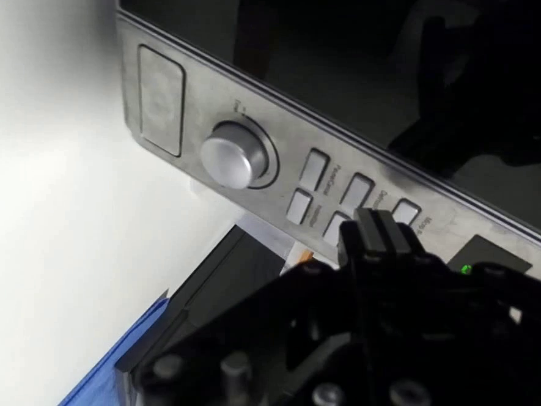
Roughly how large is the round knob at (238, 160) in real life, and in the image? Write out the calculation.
Actual size ≈ 2.9 cm
Edge pixels: (210, 135), (258, 178)
Size in the image = √((258 - 210)² + (178 - 135)²) = 64 px
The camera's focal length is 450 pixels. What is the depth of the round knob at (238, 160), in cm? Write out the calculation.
Distance from the camera = focal length × actual size / size in the image = 450 × 2.9 / 64 = 20.4 cm
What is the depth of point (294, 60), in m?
0.169
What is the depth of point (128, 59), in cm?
21.1
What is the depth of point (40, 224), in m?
0.270
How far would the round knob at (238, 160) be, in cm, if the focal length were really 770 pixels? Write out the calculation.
Distance from the camera = focal length × actual size / size in the image = 770 × 2.9 / 64 = 34.9 cm
